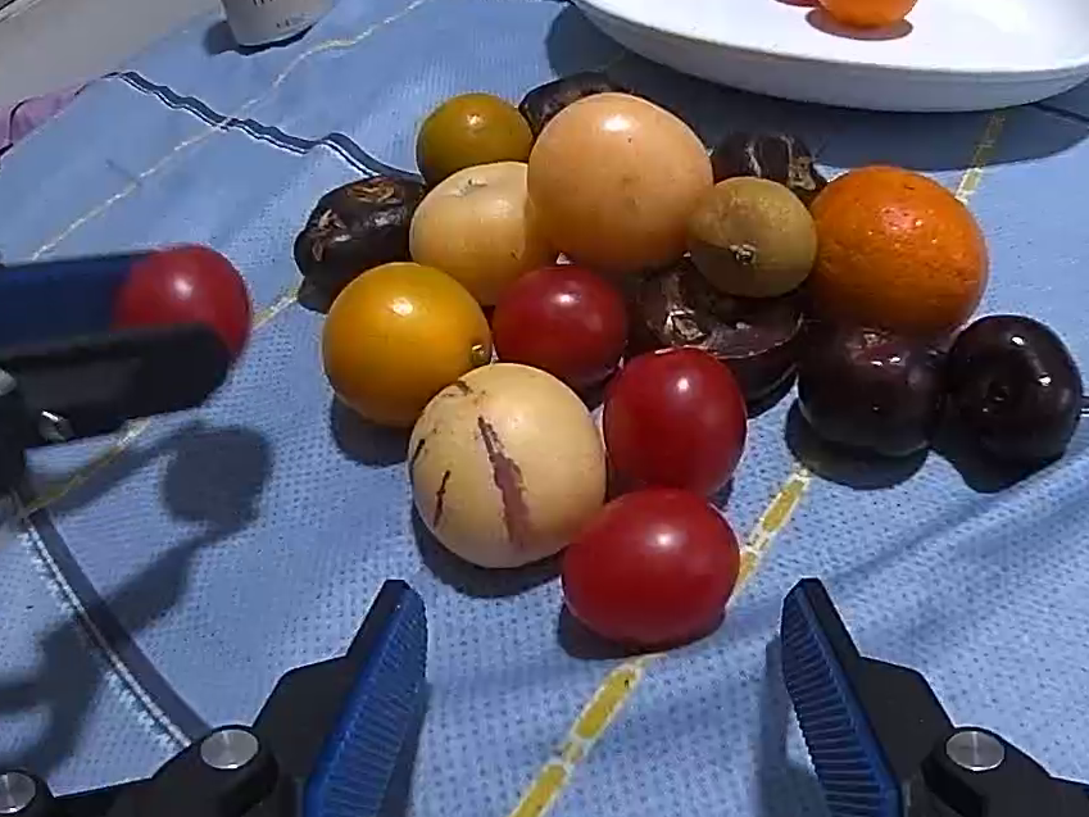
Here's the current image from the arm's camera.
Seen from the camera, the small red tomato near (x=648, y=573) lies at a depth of 12.9 centimeters.
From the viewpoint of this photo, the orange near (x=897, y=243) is 16.0 centimeters away.
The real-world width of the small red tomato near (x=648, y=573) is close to 3.0 centimeters.
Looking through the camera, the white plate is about 30.5 centimeters away.
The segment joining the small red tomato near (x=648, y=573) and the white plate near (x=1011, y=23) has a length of 32.5 centimeters.
